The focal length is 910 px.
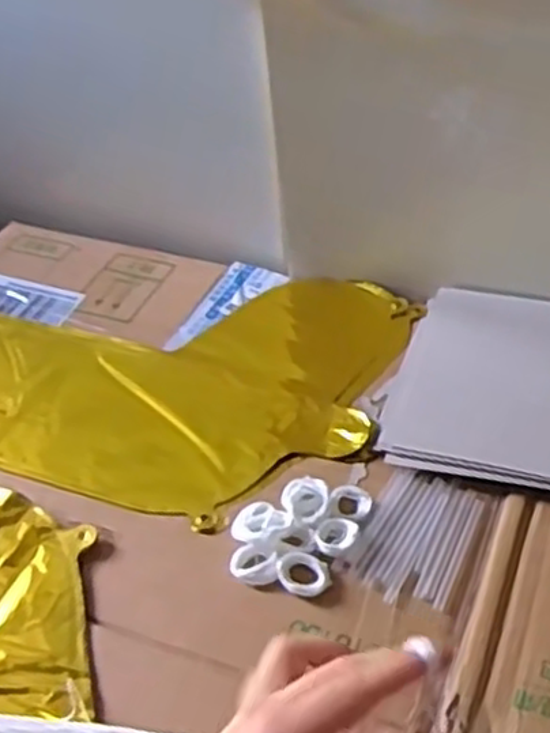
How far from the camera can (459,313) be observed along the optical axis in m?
0.658

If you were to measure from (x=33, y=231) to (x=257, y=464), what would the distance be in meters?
0.345

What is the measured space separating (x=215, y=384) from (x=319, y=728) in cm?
32.6

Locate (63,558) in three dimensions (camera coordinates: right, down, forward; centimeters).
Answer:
(-12.2, 11.2, 52.8)

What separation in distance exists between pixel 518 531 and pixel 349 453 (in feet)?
0.381

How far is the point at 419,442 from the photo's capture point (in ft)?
1.878

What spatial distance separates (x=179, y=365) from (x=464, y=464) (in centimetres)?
21.6

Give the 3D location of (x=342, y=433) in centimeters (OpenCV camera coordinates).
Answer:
(4.4, 4.4, 58.2)

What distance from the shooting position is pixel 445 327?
0.651 metres

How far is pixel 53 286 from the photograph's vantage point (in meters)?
0.745

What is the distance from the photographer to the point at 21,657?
48.9 centimetres

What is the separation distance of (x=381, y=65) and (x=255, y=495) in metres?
0.300

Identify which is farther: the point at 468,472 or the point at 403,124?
the point at 403,124

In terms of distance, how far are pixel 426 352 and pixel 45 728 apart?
34.8 centimetres

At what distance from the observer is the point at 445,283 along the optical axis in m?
0.694

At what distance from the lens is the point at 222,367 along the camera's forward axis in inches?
25.43

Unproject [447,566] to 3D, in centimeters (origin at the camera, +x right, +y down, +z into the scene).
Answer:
(9.8, 11.5, 51.1)

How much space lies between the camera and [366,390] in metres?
0.618

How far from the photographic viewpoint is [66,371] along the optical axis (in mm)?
644
